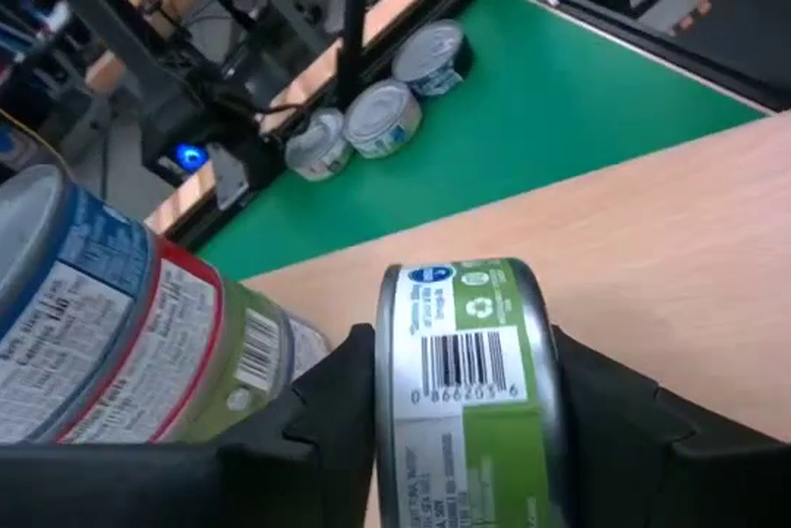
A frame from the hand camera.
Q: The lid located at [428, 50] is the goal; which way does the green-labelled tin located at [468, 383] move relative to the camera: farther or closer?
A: farther
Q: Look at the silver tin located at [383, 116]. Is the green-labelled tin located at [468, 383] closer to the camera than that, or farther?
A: closer
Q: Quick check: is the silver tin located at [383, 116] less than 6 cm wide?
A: no
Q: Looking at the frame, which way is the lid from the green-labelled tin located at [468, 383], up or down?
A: up
